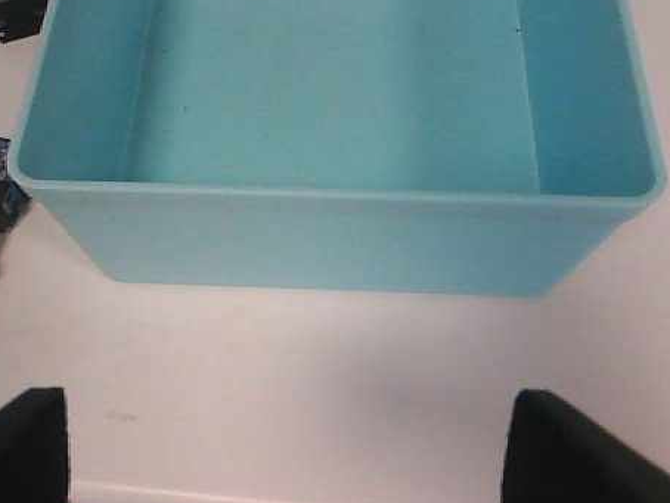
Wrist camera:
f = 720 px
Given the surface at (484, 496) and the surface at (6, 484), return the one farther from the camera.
It's the surface at (484, 496).
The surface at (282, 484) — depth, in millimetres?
It's roughly 308 millimeters from the lens.
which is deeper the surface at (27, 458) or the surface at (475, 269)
The more distant is the surface at (475, 269).
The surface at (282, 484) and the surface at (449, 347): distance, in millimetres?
Just about 98 millimeters.
